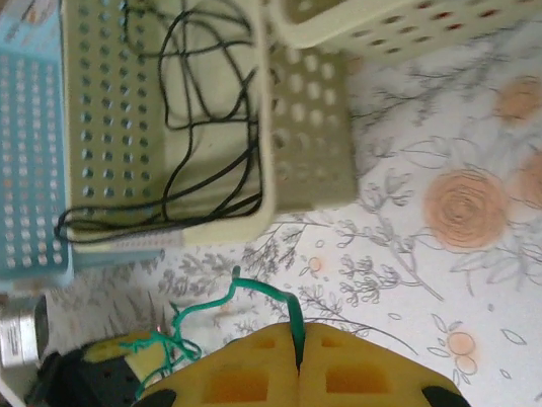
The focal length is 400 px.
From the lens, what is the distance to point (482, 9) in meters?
0.15

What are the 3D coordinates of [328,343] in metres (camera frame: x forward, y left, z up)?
(0.080, -0.012, -0.028)

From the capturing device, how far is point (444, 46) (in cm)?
18.8

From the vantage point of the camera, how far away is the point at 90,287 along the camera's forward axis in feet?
1.55

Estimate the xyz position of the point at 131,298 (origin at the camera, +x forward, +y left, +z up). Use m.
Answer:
(0.407, 0.140, -0.095)

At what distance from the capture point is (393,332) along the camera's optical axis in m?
0.21

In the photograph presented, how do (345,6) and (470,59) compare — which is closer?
(345,6)

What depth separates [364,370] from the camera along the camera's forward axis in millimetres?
71

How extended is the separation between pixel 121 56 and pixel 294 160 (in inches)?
9.57

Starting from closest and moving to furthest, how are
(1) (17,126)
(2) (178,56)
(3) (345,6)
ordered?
1. (3) (345,6)
2. (2) (178,56)
3. (1) (17,126)

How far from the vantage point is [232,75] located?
0.30m

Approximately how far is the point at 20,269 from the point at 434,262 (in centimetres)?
44.4

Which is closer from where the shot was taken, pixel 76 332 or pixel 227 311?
pixel 227 311

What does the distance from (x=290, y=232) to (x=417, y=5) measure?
0.516 ft

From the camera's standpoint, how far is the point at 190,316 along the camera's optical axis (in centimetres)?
33.8

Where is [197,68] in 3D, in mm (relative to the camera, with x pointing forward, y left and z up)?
(329, 61, 112)

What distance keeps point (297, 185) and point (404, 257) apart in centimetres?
7.6

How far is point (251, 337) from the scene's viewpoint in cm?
8.3

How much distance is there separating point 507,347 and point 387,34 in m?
0.15

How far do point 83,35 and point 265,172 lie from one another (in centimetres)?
24.8

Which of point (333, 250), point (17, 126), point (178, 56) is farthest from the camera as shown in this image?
point (17, 126)

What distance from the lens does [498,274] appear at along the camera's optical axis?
17.6 cm

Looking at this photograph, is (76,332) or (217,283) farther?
(76,332)
